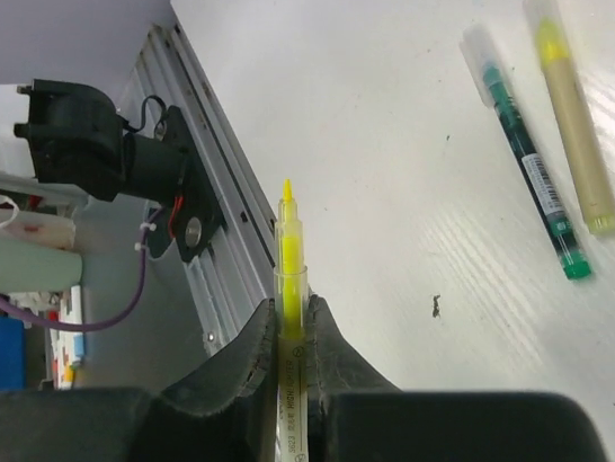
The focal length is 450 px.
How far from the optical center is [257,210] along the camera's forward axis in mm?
370

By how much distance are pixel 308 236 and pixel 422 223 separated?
0.312 feet

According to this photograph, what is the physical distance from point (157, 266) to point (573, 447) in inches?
19.66

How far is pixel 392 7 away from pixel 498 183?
0.15 metres

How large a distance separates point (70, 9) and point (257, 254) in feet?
1.57

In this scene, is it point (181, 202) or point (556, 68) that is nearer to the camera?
point (556, 68)

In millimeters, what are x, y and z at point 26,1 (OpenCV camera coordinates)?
(-356, -290, 573)

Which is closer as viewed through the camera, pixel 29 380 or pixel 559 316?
pixel 559 316

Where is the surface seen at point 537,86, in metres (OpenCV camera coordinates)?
(0.109, -0.068, 0.210)

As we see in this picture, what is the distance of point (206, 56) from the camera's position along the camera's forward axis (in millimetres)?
493

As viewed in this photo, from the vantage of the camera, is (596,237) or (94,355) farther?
(94,355)

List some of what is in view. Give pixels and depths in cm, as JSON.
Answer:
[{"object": "yellow pen", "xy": [290, 258], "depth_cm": 12.8}]

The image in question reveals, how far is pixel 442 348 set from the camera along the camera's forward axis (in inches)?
8.77

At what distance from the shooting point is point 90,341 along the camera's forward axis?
62.3 centimetres

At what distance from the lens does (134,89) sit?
0.66 metres

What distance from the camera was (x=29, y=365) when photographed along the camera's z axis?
65.21 inches

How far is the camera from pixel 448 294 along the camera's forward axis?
22.5cm

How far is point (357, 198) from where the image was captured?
28.5 cm
